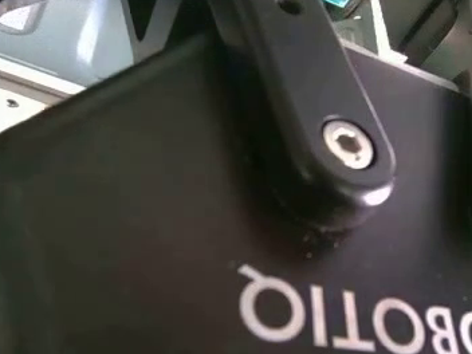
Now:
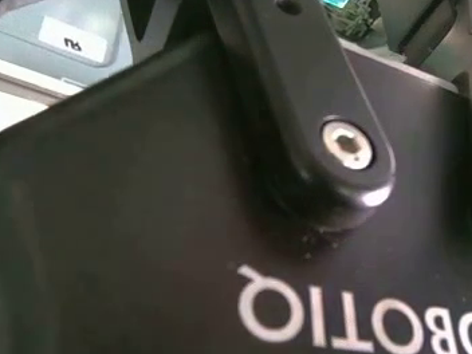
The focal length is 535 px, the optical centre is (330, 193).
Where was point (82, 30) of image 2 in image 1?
out of view
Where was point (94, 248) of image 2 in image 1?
on the gripper
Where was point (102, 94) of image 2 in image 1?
on the gripper
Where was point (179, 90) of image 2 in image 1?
on the gripper
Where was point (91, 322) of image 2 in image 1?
on the gripper
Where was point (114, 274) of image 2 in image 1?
on the gripper
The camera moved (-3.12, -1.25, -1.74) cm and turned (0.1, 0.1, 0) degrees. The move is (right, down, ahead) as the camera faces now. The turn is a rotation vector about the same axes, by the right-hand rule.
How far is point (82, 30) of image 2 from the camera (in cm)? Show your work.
Same point in image 1: out of view, so can't triangulate
Depth by eye ≈ 27.6 cm
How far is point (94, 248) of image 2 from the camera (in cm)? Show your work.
Same point in image 1: it moves with the camera, so can't triangulate
Depth by eye ≈ 6.1 cm
